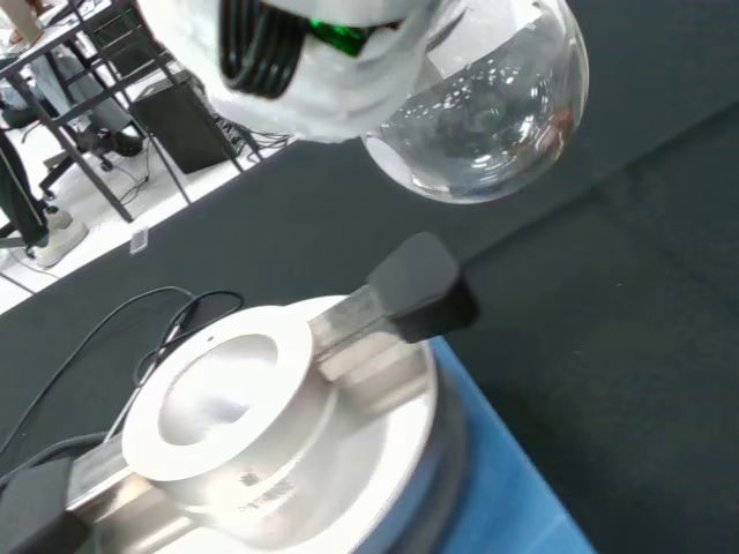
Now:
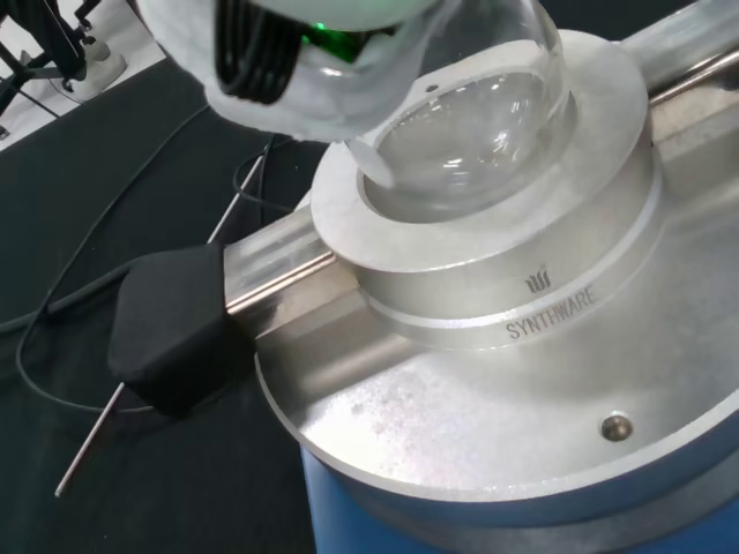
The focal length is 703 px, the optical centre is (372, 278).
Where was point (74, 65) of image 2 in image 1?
[37, 233]
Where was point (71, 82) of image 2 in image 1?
[33, 249]
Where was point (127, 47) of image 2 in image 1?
[88, 215]
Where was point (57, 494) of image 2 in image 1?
out of view
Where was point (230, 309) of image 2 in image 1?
[68, 508]
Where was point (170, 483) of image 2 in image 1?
out of view
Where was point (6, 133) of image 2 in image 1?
out of view
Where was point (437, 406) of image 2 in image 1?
out of view
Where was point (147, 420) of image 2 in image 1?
out of view
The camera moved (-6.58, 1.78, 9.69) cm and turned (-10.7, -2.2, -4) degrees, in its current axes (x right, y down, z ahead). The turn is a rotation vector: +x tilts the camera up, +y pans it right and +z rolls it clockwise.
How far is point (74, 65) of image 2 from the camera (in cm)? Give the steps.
In image 1: (37, 233)
Lens distortion: small
Corrected for the turn = (37, 233) rotated by (10.7, 2.2, 4) degrees = (68, 77)
Disparity in y = 77 - 65 = 12 px
Pixels from centre = 77 - 278 = -201 px
Depth = (focal length * move down - pixels from centre * move ahead) / disparity = (703 * 1.78 - (-201) * 9.69) / 12 = (1251.34 - (-1947.69)) / 12 = 3199.03 / 12 = 266.6 cm
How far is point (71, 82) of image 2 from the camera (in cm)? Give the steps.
In image 1: (33, 249)
Lens distortion: small
Corrected for the turn = (33, 249) rotated by (10.7, 2.2, 4) degrees = (64, 93)
Disparity in y = 93 - 82 = 11 px
Pixels from centre = 93 - 278 = -185 px
Depth = (focal length * move down - pixels from centre * move ahead) / disparity = (703 * 1.78 - (-185) * 9.69) / 11 = (1251.34 - (-1792.65)) / 11 = 3043.99 / 11 = 276.7 cm
